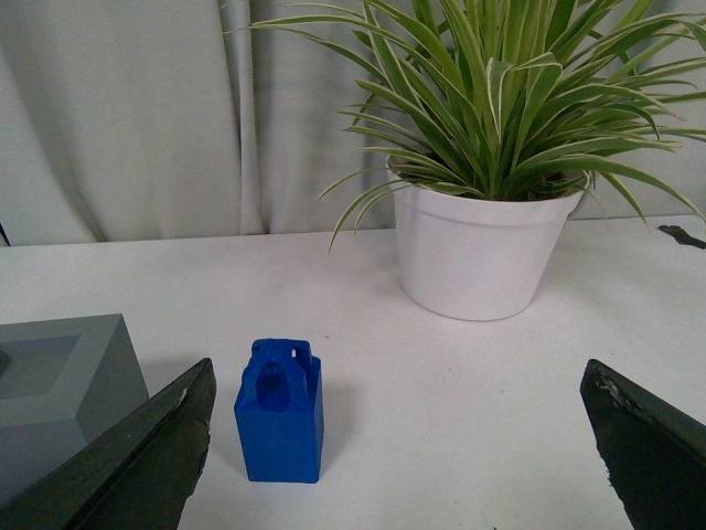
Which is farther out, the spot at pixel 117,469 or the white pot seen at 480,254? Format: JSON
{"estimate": "white pot seen at 480,254"}
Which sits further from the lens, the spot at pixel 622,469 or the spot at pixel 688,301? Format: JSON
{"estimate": "spot at pixel 688,301"}
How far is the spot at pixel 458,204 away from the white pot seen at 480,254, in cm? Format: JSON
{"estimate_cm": 5.3}
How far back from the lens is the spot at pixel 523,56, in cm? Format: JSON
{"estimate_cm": 33.3}
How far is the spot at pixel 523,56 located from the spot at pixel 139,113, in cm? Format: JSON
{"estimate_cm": 40.0}
